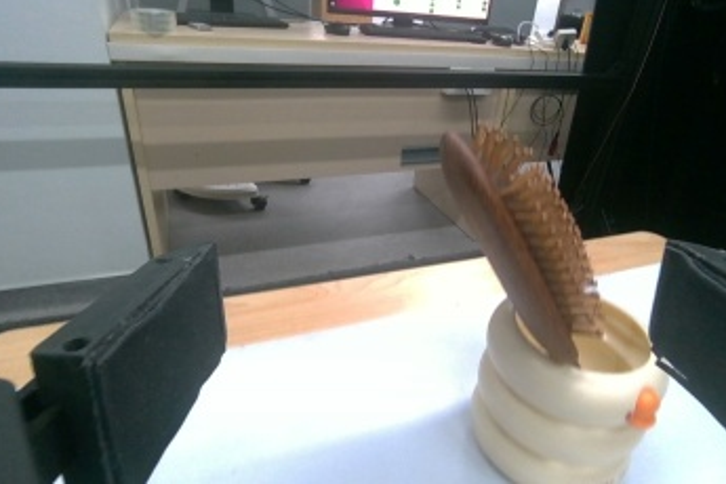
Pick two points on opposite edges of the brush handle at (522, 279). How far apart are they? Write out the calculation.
True span ≈ 13.1 cm
Edges: (444, 137), (568, 362)
Apparent span = √((568 − 444)² + (362 − 137)²) = 257 px
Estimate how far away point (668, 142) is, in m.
1.399
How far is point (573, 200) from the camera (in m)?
1.511
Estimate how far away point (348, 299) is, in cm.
46.3
